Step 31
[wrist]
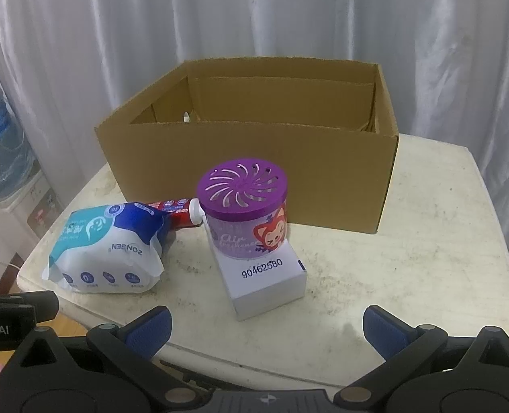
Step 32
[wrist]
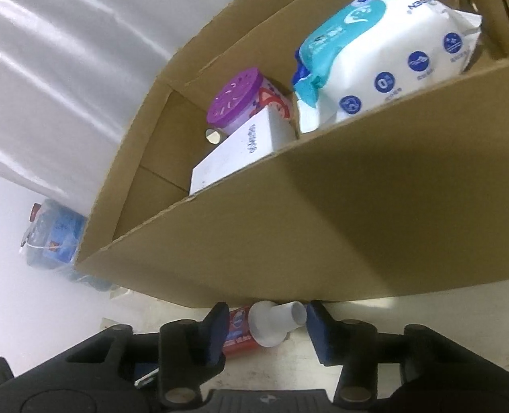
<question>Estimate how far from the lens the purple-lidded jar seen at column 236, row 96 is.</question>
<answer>0.278m</answer>
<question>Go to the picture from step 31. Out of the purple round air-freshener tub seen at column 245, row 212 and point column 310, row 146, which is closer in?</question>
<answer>the purple round air-freshener tub seen at column 245, row 212</answer>
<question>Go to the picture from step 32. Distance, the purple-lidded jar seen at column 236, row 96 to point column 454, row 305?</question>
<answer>0.249m</answer>
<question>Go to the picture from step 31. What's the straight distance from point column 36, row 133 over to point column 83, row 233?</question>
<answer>0.808m</answer>
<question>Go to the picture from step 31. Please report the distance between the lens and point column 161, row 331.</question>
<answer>0.107m</answer>
